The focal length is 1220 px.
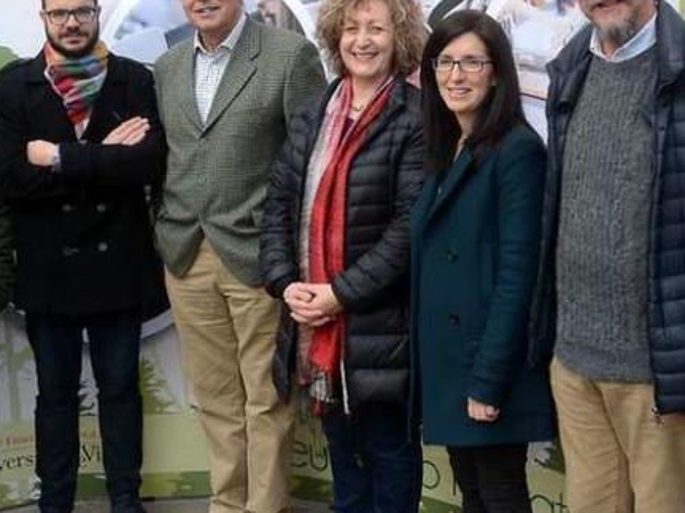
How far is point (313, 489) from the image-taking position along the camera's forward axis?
14.5 ft

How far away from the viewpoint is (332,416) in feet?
11.6

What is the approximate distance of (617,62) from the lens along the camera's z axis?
2.65 m

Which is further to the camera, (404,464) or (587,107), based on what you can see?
(404,464)

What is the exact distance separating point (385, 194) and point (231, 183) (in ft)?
2.12

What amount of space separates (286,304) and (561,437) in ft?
3.02

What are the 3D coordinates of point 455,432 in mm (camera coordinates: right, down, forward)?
(279, 436, 3003)

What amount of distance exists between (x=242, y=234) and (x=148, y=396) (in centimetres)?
99

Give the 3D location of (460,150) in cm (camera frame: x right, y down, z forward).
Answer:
(29, -26, 299)

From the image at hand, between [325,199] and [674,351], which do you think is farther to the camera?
[325,199]

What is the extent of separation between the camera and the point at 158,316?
4.30 metres

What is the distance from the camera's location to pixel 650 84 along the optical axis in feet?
8.49

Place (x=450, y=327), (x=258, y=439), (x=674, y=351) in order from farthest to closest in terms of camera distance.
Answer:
(x=258, y=439), (x=450, y=327), (x=674, y=351)

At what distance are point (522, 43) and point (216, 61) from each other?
36.7 inches

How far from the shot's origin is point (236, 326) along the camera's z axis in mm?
3844

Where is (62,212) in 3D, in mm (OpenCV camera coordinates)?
(-851, -135, 3745)

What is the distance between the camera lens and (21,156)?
145 inches

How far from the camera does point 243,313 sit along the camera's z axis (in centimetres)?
379

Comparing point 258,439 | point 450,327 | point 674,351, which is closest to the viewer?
point 674,351

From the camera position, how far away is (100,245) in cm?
377

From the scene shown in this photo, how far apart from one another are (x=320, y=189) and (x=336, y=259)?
0.20 meters

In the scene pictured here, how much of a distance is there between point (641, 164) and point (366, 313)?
955 mm

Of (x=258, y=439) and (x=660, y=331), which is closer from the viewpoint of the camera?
(x=660, y=331)
